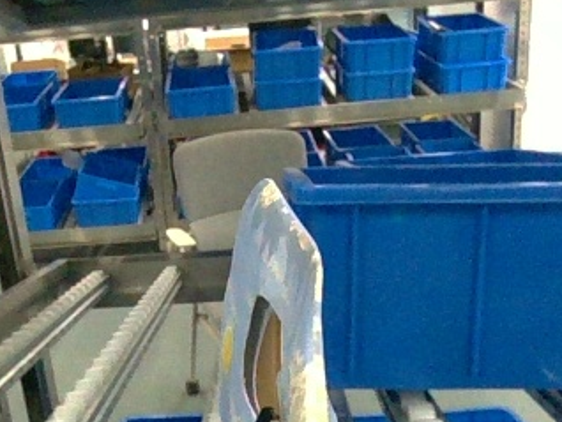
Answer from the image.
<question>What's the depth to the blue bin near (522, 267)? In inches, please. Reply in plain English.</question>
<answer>The camera is 23.6 inches from the blue bin near (522, 267).</answer>
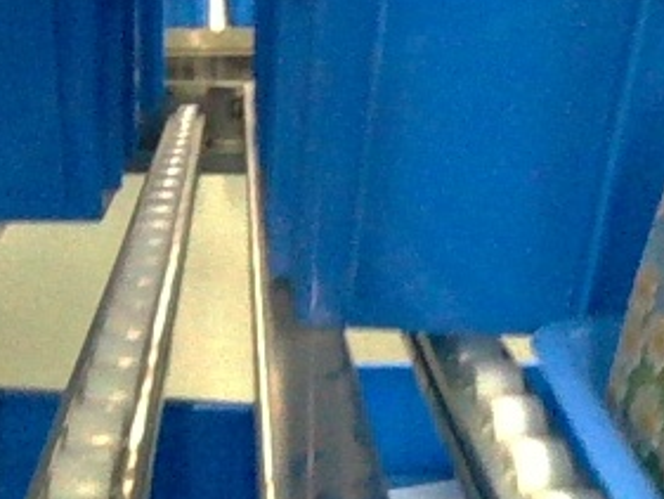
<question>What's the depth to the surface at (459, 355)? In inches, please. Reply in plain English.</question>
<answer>The camera is 18.1 inches from the surface at (459, 355).</answer>
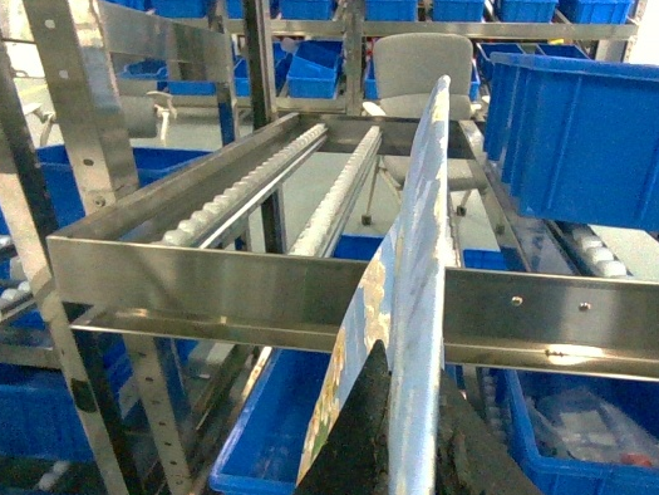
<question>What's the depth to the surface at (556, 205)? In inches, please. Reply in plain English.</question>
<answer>The camera is 22.2 inches from the surface at (556, 205).</answer>
